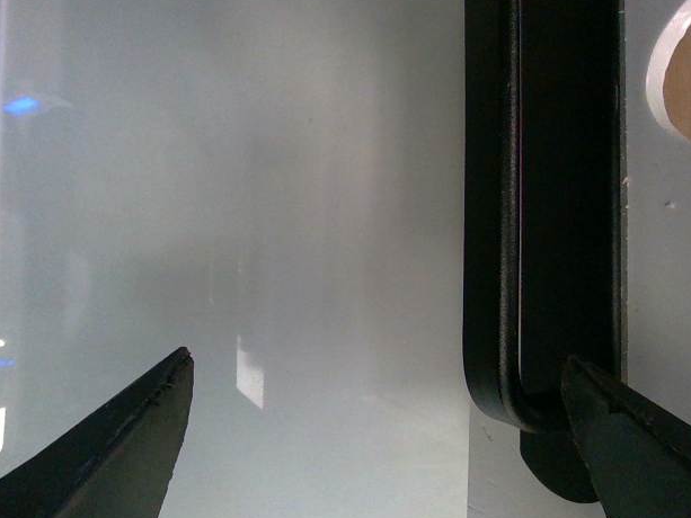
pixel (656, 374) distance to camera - 0.105 metres
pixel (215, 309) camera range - 0.234 metres
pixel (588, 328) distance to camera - 0.113 metres
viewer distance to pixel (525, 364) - 0.106 metres
